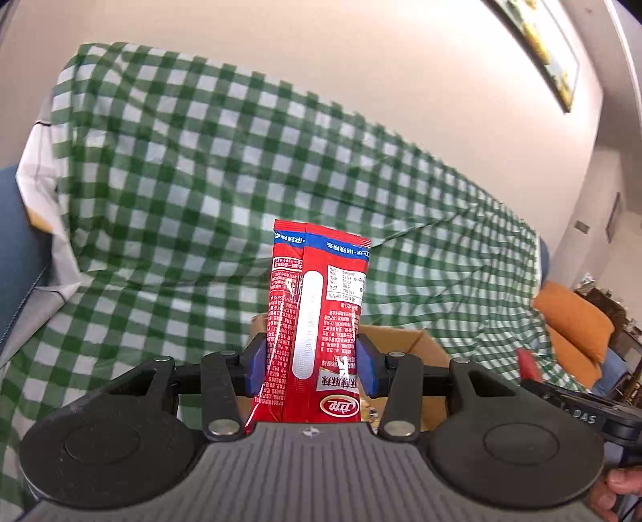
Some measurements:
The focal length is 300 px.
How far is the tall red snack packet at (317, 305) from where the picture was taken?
15.3 cm.
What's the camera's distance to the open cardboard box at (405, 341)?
45.0 cm.
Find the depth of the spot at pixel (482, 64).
76.1 cm.
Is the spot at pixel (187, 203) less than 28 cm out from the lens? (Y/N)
N.
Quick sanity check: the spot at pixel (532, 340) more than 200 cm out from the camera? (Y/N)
N.
